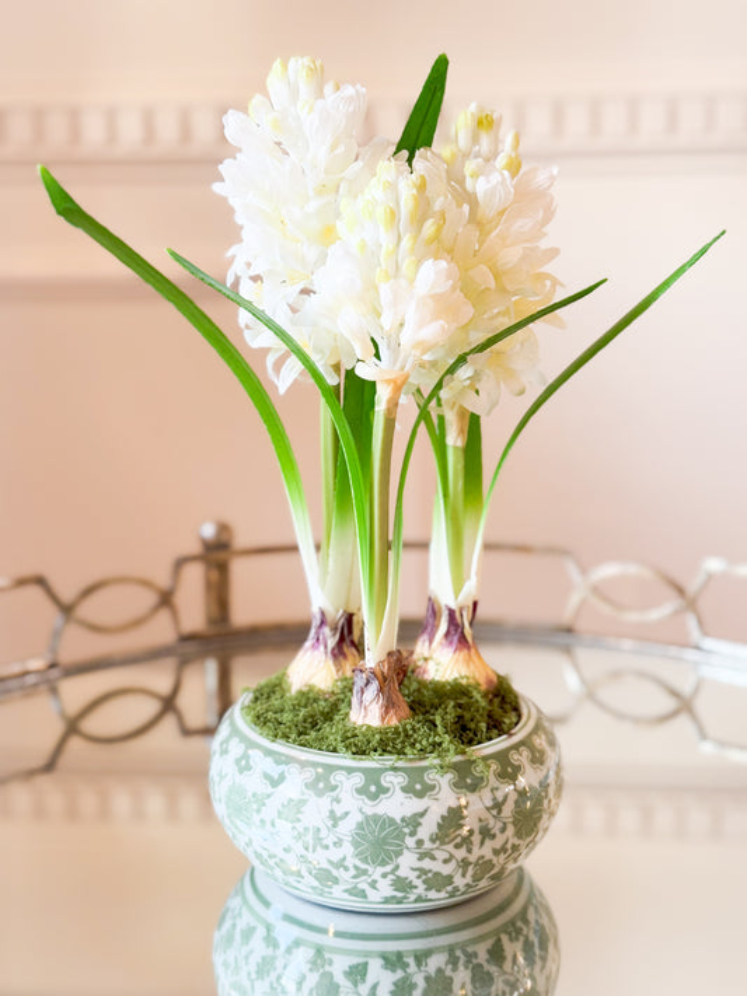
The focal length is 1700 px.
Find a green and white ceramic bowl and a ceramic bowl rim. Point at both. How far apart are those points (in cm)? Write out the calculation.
Green and white ceramic bowl: pixel (384, 815), depth ≈ 79.0 cm
Ceramic bowl rim: pixel (386, 759), depth ≈ 79.9 cm
Difference in the image plane ≈ 2.5 cm
Depth difference = 79.9 - 79.0 = 0.9 cm
Straight-line distance = √(difference in the image plane² + depth difference²) = √(2.5² + 0.9²) = 2.7 cm
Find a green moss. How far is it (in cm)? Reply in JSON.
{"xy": [412, 737], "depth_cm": 81.4}
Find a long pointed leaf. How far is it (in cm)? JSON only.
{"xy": [224, 356], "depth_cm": 83.8}
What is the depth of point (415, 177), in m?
0.750
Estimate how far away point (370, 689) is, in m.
0.818
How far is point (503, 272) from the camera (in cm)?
79.2
